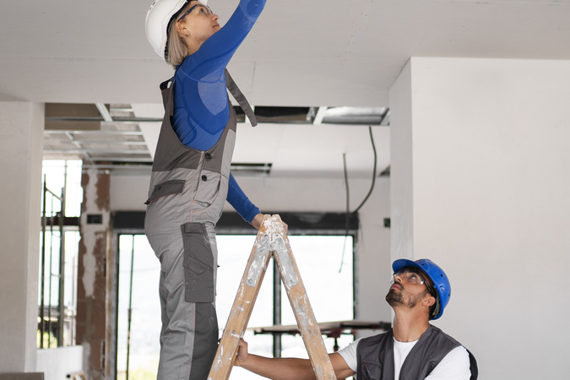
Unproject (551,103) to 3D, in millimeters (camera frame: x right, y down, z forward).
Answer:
(1498, -487, 4325)

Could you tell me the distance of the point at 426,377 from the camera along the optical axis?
101 inches

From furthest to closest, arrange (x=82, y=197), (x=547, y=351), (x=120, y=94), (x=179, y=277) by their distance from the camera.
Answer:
1. (x=82, y=197)
2. (x=120, y=94)
3. (x=547, y=351)
4. (x=179, y=277)

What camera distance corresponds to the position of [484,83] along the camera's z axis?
4.33m

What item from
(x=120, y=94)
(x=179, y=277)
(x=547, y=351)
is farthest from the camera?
(x=120, y=94)

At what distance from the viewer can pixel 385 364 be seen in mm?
2719

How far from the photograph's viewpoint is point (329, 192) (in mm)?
8965

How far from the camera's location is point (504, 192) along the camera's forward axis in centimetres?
423

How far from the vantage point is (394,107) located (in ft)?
15.5

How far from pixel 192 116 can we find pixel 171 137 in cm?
9

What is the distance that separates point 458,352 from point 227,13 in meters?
1.95

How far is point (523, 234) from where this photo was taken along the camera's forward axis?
420 cm

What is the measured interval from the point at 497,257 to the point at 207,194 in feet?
7.95

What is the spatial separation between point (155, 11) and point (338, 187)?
22.1 feet

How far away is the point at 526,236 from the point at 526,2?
1.30 m

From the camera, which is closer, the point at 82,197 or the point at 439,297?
the point at 439,297

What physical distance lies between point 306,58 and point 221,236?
4833mm

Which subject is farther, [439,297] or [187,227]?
[439,297]

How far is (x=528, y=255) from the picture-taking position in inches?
165

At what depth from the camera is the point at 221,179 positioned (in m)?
2.27

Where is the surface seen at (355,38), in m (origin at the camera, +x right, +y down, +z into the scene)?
(0.37, -0.79, 4.04)

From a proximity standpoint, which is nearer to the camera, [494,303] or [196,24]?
[196,24]

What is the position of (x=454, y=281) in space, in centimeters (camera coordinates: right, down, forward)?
(91, 49, 412)
